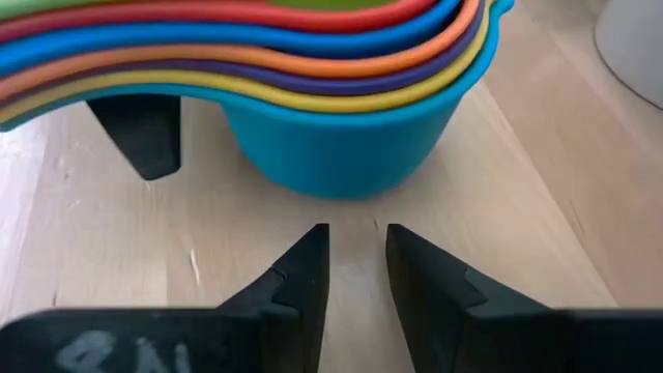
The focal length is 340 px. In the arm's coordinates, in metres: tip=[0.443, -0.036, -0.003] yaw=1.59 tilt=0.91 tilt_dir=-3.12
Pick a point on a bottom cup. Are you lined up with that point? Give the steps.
Bottom cup: at (342, 155)
Where the gripper would land, going straight down: (360, 251)
Offset right in the picture ≈ -0.007 m
Offset up in the picture ≈ 0.012 m
Picture right, in the arm's axes = (cos(yaw), sin(yaw)) = (cos(1.59), sin(1.59)) = (-0.019, 1.000)
Picture up, in the arm's axes = (-sin(yaw), cos(yaw)) = (-1.000, -0.019)
Move = offset right × picture right + offset up × picture up = -0.007 × (-0.019, 1.000) + 0.012 × (-1.000, -0.019) = (-0.012, -0.007) m
Target = tip + move = (0.443, -0.036) + (-0.012, -0.007) = (0.431, -0.043) m
Length of the move = √((-0.012)² + (-0.007)²) = 0.014 m
Lined up (within 0.02 m)? 0.014 < 0.02, so yes
